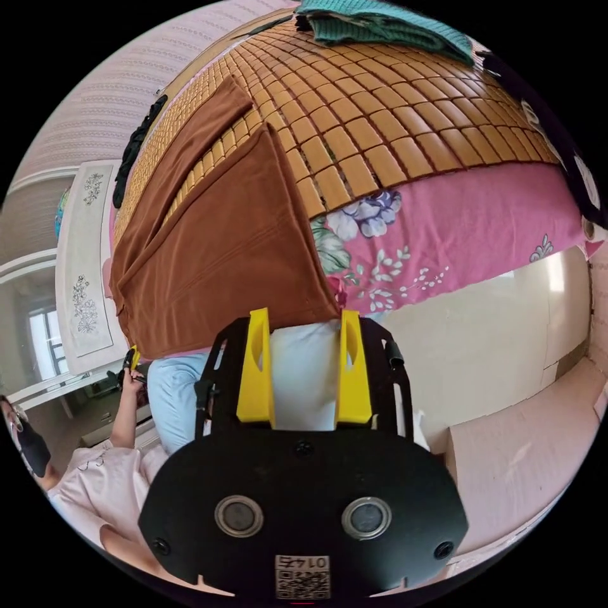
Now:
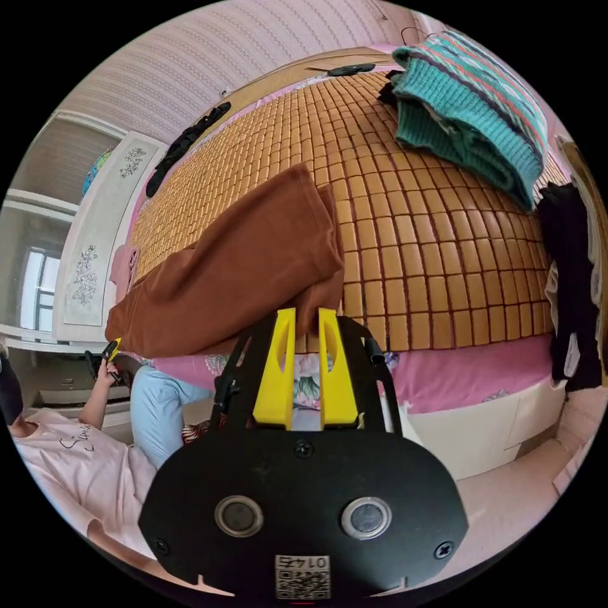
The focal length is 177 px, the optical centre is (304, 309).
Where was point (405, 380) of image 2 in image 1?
[421, 224]
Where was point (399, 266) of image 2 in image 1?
[358, 109]
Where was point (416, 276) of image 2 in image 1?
[381, 112]
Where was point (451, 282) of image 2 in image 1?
[424, 109]
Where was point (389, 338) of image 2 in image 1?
[376, 174]
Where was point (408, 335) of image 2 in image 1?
[399, 163]
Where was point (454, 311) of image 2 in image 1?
[443, 132]
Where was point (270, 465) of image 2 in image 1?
on the gripper
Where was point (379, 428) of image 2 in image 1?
on the gripper
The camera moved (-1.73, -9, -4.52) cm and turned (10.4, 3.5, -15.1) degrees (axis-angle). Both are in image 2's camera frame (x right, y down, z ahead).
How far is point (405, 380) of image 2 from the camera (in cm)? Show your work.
In image 1: (421, 224)
Lens distortion: too large to triangulate
Depth by eye ~ 15.4 cm
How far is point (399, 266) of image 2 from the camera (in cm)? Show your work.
In image 1: (358, 109)
Lens distortion: too large to triangulate
Depth by eye ~ 16.3 cm
